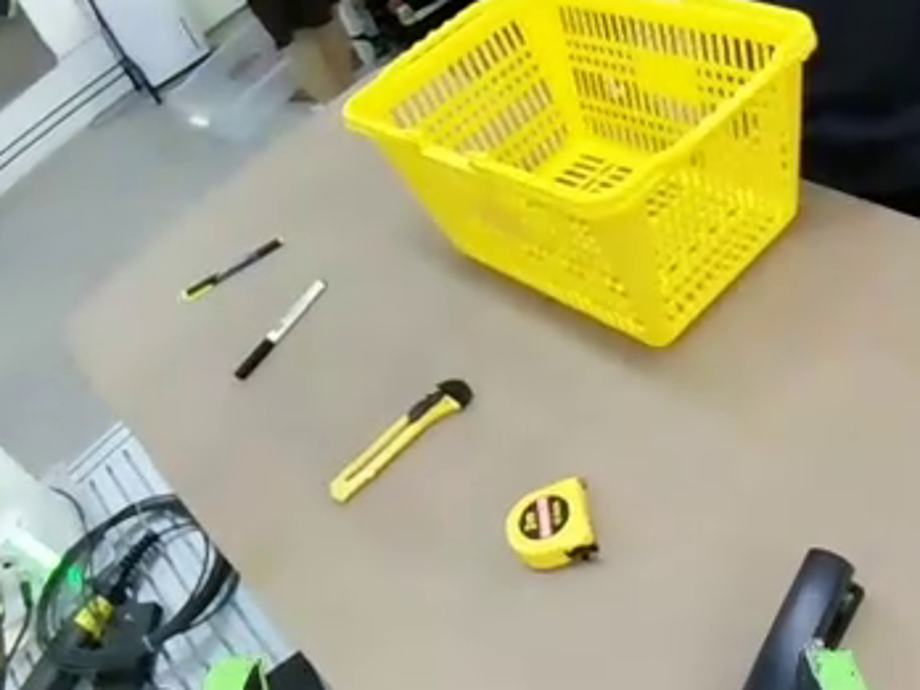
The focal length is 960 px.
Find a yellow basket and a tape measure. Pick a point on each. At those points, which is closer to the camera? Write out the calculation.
Yellow basket: pixel (598, 133), depth ~ 96.1 cm
Tape measure: pixel (551, 530), depth ~ 65.9 cm
Comparison: 65.9 < 96.1
Closer: tape measure
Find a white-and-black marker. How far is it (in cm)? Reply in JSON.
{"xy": [315, 292], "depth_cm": 98.3}
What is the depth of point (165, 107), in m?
3.849
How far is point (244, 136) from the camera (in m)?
3.303
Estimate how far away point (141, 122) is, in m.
3.858
